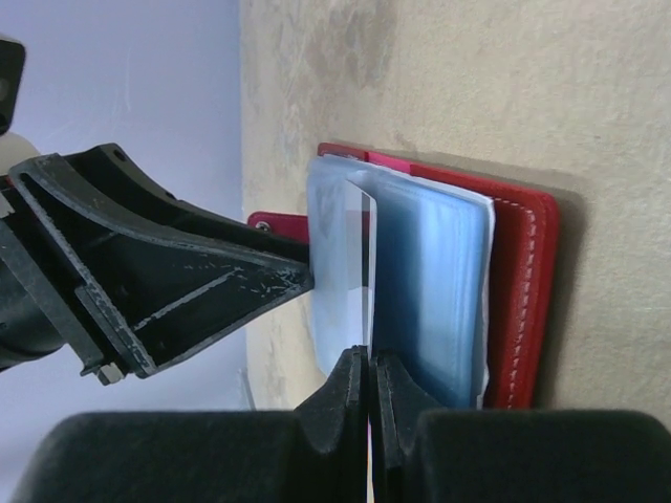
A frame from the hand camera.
Q1. From the camera's point of view, which is nearer: the spot at pixel 275,414 or the spot at pixel 83,195?
A1. the spot at pixel 275,414

Q2. Which has the larger depth value, the spot at pixel 95,180 or the spot at pixel 437,81?
A2. the spot at pixel 95,180

Q3. As seen in the photo, which lies farther from the camera: the spot at pixel 344,411 or the spot at pixel 7,152?
A3. the spot at pixel 7,152

Q4. Compute the depth of the spot at pixel 429,259 in camera coordinates. No need to be exact.
A4. 12 centimetres

Q5. Now find how far the spot at pixel 429,259 is from the spot at pixel 275,414. No need to be exact.
A5. 9 centimetres

